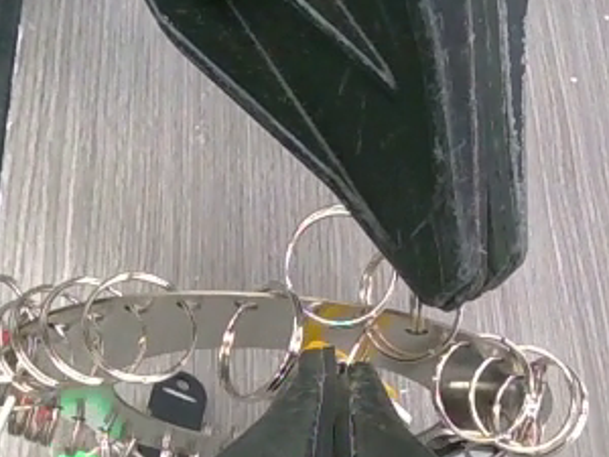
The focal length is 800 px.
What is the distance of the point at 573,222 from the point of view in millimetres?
398

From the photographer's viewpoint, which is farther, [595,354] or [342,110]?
[595,354]

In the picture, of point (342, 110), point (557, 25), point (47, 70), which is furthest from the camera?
point (557, 25)

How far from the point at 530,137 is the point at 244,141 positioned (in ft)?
0.496

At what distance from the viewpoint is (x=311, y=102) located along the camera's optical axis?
0.466ft

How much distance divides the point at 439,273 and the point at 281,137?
0.038 meters

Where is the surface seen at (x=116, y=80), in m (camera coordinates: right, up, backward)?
(-0.084, 0.066, -0.369)

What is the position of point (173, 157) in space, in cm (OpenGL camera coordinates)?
(-5.8, 3.1, -36.0)

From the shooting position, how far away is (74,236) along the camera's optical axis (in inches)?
13.21

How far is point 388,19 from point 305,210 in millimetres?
244

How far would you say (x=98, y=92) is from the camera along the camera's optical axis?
365 mm

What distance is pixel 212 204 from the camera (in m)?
0.356

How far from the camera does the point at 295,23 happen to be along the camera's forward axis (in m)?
0.139

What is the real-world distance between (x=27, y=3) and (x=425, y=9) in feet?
0.991

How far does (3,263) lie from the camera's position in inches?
12.77

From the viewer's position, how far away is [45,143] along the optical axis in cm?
34.9

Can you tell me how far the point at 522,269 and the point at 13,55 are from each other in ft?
0.831

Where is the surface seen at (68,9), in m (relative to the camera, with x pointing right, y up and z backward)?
(-0.108, 0.100, -0.378)

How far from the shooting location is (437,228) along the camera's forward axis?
0.130 m

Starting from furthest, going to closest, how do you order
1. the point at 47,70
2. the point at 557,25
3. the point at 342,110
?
the point at 557,25 → the point at 47,70 → the point at 342,110

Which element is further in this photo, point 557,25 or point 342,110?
point 557,25
